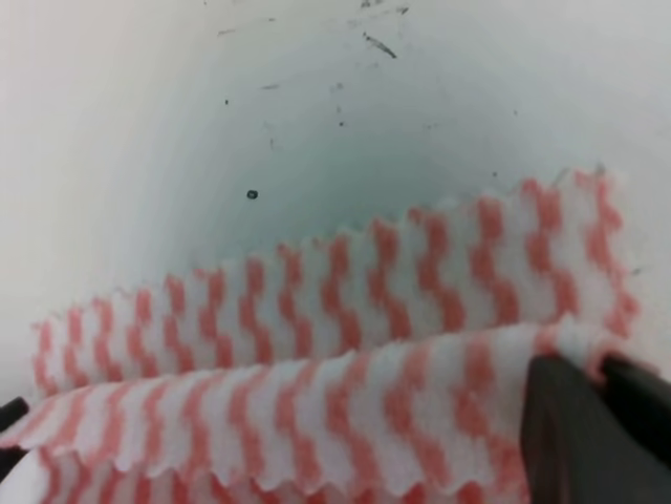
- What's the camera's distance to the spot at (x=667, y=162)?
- Maybe 155 millimeters.
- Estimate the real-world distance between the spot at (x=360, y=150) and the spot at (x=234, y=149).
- I'd say 43 millimeters.
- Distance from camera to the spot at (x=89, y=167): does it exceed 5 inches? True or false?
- true
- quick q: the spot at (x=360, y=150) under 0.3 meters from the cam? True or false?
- true
